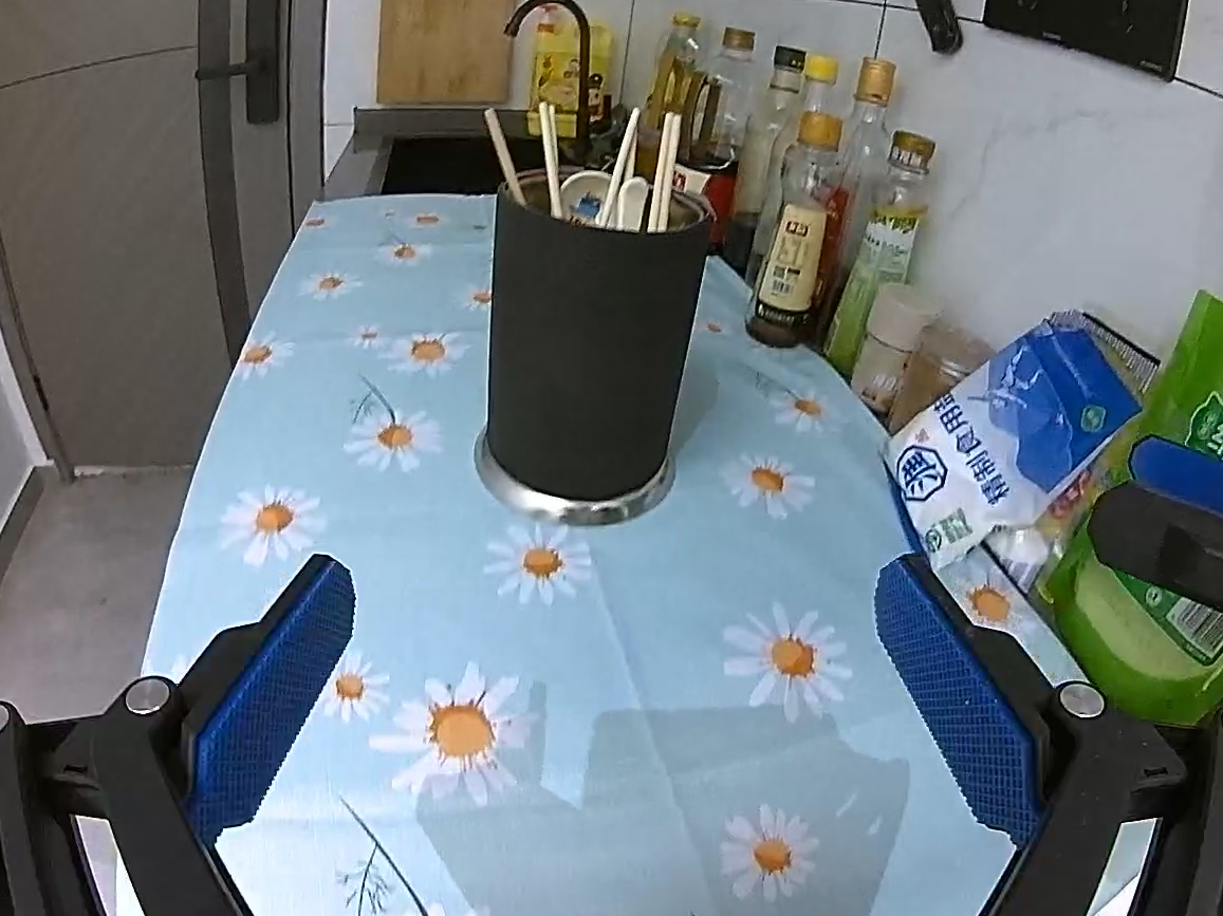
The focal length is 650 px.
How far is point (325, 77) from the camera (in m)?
1.075
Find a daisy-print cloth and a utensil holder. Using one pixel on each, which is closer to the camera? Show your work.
Daisy-print cloth: at (636, 773), depth ≈ 22.7 cm
Utensil holder: at (595, 311), depth ≈ 29.0 cm
Depths: 22.7 < 29.0
Closer to the camera: daisy-print cloth
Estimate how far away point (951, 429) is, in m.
0.373
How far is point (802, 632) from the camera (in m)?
0.300
